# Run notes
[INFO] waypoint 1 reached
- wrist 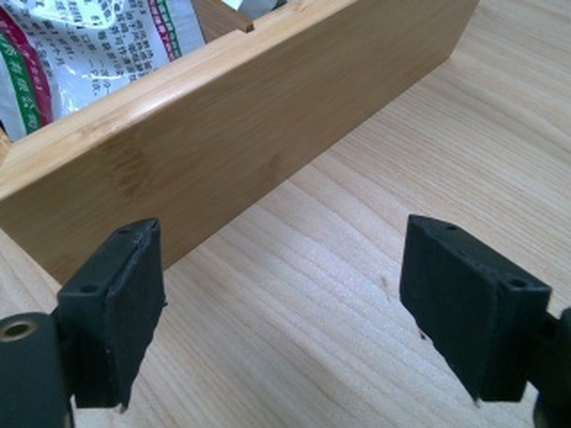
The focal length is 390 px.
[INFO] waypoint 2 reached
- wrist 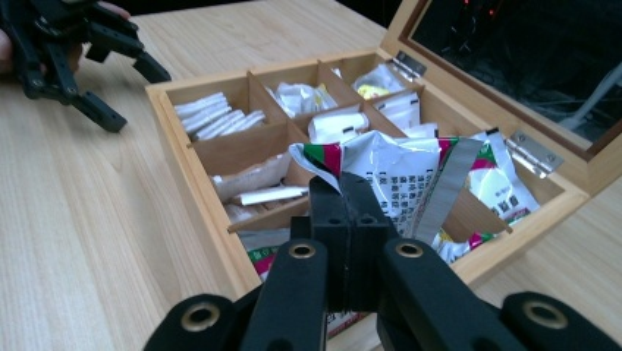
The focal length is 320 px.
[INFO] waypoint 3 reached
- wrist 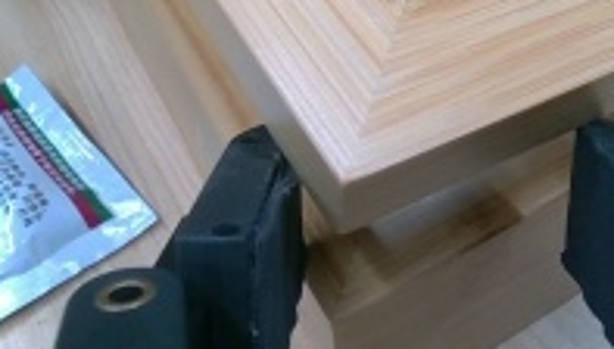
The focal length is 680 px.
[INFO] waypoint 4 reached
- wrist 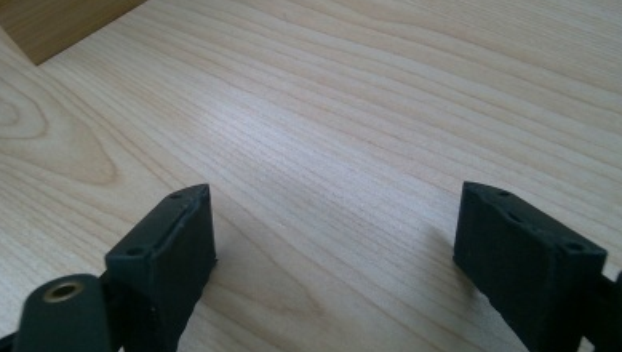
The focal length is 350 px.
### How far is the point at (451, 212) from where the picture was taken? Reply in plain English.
The depth of the point at (451, 212) is 4.4 inches.

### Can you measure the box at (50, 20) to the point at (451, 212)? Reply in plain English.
Measured in 3D, the distance from the box at (50, 20) to the point at (451, 212) is 6.6 inches.

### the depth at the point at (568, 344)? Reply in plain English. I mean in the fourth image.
The distance between the lens and the point at (568, 344) is 2.5 inches.

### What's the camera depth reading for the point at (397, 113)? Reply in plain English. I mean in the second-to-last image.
Measured from the camera, the point at (397, 113) is 3.2 inches away.

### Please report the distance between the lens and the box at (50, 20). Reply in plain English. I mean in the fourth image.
The distance from the camera to the box at (50, 20) is 5.4 inches.

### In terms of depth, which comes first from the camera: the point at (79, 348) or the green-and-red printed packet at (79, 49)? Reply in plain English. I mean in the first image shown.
Of the green-and-red printed packet at (79, 49) and the point at (79, 348), the one nearer the lens is the point at (79, 348).

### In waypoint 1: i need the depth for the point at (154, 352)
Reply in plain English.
The point at (154, 352) has a depth from the camera of 5.1 inches.

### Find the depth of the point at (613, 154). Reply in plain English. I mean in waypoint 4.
The range from the camera to the point at (613, 154) is 4.9 inches.

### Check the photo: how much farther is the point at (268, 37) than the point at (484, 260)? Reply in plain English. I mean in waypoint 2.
Behind the point at (484, 260), at a greater camera distance, sits the point at (268, 37), by 12.6 inches.

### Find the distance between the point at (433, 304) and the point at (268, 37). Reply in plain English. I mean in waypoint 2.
The point at (433, 304) and the point at (268, 37) sit about 19.6 inches from each other.

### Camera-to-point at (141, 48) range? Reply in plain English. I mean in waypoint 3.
The point at (141, 48) is at a depth of 8.6 inches.

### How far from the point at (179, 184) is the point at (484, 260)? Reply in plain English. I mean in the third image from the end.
The direct distance between the point at (484, 260) and the point at (179, 184) works out to 8.2 inches.

